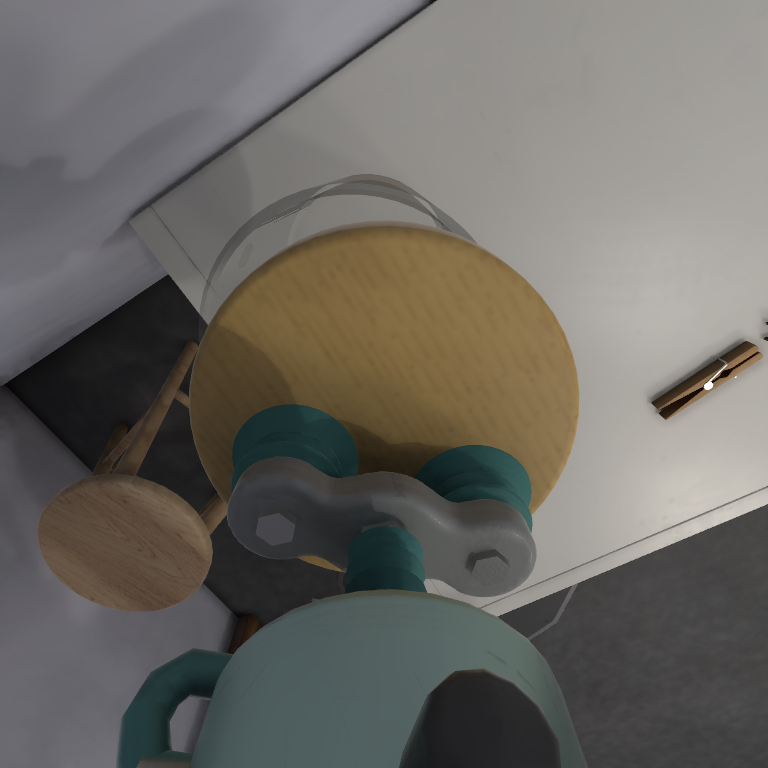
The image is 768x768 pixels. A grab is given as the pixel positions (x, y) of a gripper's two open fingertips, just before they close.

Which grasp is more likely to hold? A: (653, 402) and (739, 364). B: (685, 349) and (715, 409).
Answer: B

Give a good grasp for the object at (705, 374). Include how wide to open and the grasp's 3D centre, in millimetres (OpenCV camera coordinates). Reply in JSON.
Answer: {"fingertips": [[691, 361], [713, 396]], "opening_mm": 35, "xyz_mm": [220, -3, 341]}

